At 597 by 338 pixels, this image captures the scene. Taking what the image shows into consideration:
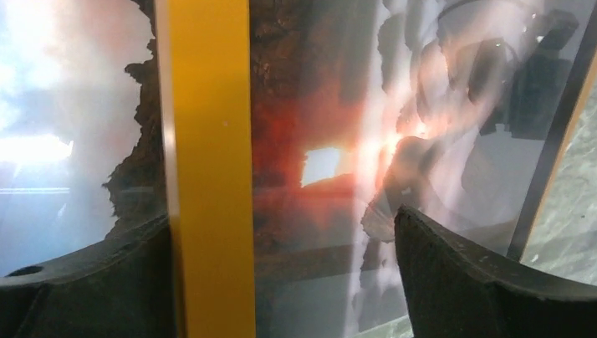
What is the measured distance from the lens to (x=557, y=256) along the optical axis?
375 millimetres

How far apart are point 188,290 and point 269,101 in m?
0.096

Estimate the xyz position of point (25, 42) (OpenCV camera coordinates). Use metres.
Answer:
(-0.095, -0.044, 0.128)

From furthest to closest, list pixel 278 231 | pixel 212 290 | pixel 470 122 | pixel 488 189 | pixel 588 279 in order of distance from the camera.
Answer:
pixel 588 279 > pixel 488 189 > pixel 470 122 > pixel 278 231 > pixel 212 290

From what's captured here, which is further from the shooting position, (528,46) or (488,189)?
(488,189)

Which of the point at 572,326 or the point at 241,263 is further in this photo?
the point at 241,263

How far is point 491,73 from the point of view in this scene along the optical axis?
0.219 meters

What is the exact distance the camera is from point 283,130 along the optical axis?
18.1cm

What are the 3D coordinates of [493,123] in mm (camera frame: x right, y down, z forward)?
(133, -31, 239)

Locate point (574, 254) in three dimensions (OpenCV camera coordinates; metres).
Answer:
(0.310, 0.097, 0.391)

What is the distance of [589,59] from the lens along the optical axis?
0.251m

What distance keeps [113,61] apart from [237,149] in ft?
0.253

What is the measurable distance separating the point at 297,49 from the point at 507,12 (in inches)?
5.32

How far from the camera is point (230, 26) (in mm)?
92

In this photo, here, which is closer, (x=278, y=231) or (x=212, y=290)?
(x=212, y=290)

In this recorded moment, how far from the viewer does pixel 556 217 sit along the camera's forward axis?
339 mm

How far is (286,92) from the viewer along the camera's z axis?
173 mm

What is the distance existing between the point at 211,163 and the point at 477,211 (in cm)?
24.1

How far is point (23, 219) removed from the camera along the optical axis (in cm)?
15.3

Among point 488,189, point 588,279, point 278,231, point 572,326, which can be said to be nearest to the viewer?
point 572,326

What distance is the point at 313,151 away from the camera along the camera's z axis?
0.634ft

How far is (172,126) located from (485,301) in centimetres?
8.2

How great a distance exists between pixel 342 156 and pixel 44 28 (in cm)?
14.1
